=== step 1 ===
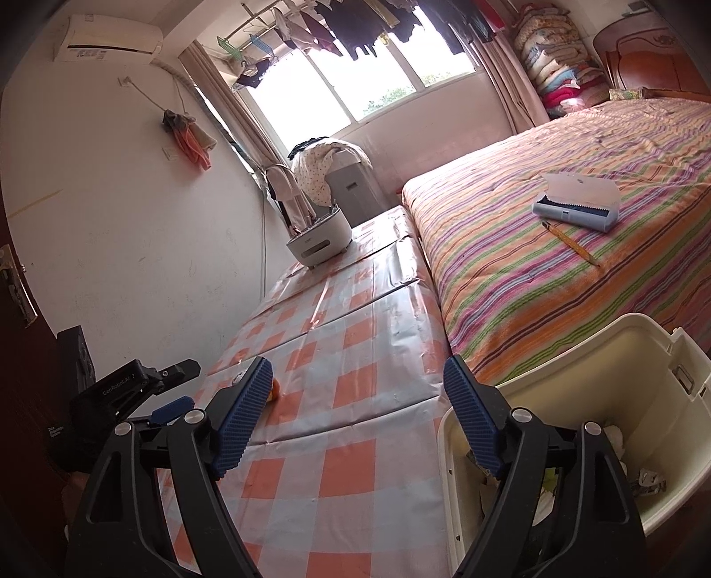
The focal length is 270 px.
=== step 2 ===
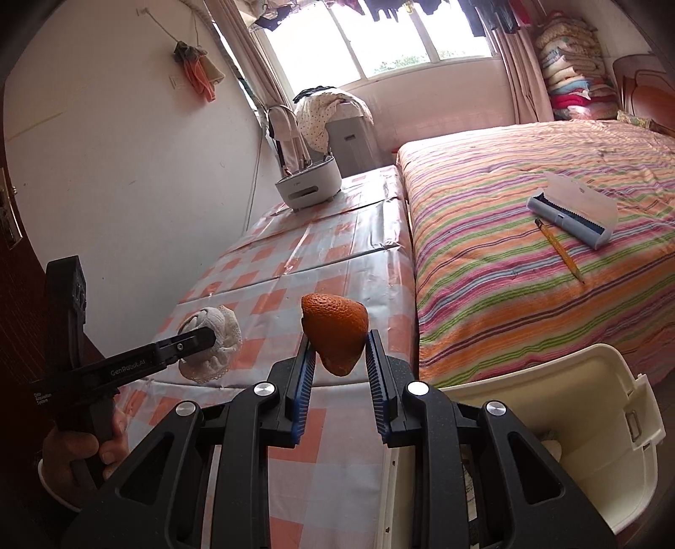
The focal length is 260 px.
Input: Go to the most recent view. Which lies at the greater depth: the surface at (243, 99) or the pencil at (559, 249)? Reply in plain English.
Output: That's the surface at (243, 99).
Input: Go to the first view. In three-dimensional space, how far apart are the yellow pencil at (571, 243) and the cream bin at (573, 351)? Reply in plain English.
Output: roughly 17.6 centimetres
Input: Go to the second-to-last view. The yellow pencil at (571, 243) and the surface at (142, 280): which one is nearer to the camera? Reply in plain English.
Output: The yellow pencil at (571, 243) is closer to the camera.
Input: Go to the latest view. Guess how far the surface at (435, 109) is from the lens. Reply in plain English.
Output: Estimated at 203.2 centimetres.
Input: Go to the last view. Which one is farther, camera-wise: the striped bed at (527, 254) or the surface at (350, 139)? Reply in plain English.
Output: It would be the surface at (350, 139).
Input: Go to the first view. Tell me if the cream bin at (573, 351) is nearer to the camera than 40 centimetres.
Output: Yes.
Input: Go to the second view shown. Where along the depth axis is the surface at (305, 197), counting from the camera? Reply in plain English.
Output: Estimated at 79.6 centimetres.
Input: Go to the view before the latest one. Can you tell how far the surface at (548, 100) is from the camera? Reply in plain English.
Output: The depth is 154.1 centimetres.
